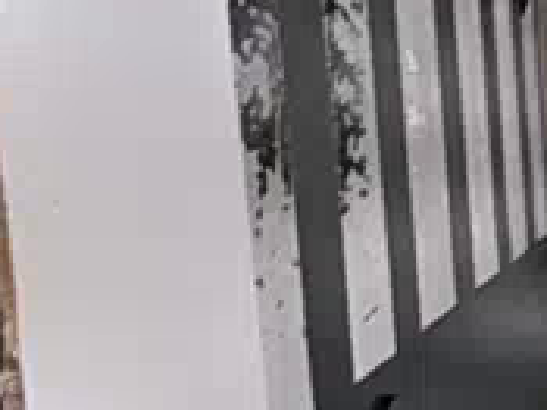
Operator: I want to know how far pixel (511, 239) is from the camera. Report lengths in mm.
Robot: 4695 millimetres.
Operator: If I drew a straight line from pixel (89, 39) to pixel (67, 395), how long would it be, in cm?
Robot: 21.9 centimetres.
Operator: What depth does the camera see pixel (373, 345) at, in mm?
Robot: 2625 millimetres.
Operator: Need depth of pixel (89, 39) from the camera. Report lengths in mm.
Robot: 424 millimetres.
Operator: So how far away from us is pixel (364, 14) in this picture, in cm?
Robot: 270.1 centimetres.
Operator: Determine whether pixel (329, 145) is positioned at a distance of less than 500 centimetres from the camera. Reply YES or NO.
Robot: YES.
